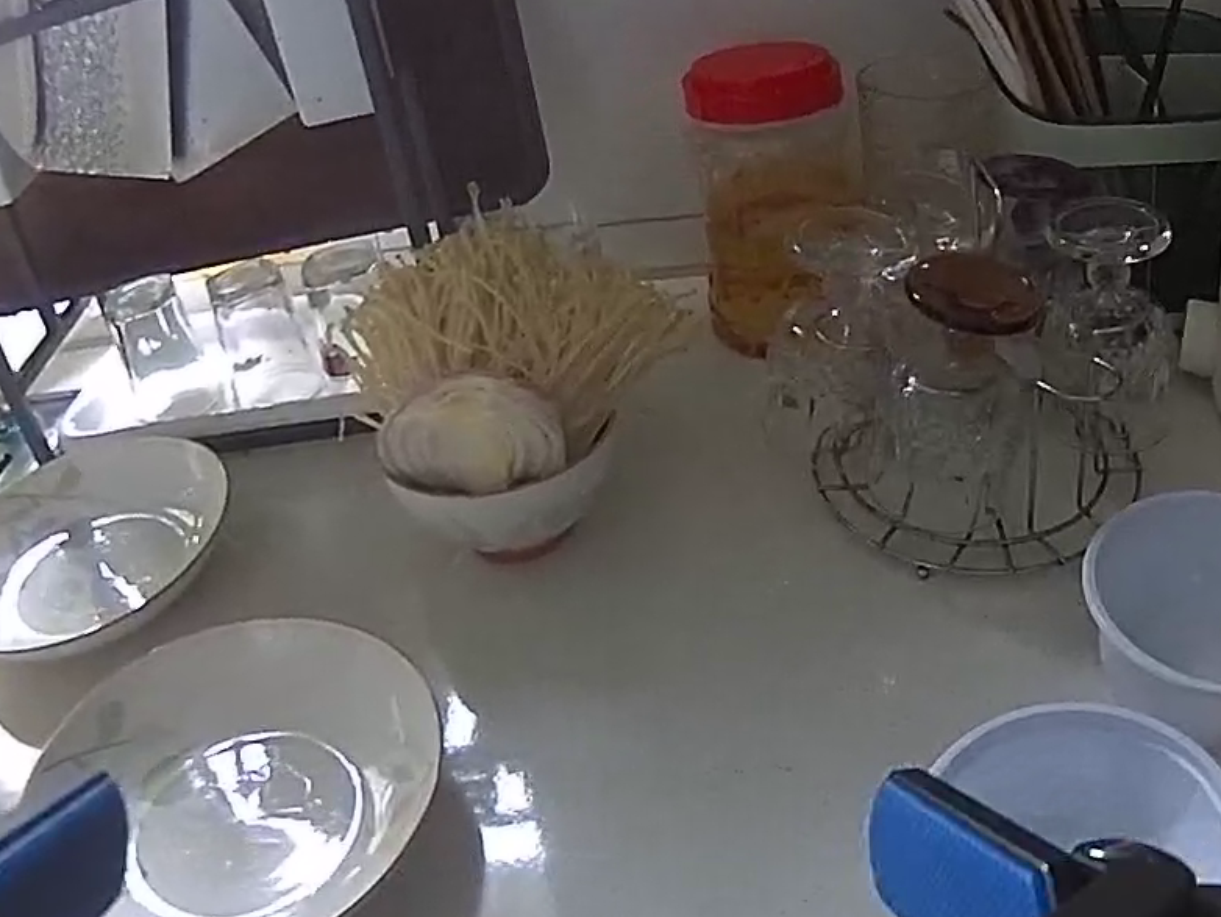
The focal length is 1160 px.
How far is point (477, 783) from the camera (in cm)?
46.1
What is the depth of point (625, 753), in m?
0.46
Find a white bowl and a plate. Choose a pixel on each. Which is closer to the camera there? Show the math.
White bowl: pixel (522, 520), depth ≈ 52.0 cm
Plate: pixel (88, 542), depth ≈ 64.7 cm
Depths: 52.0 < 64.7
Closer to the camera: white bowl
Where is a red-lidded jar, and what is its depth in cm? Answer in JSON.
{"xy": [773, 133], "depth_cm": 59.8}
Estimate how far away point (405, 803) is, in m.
0.42
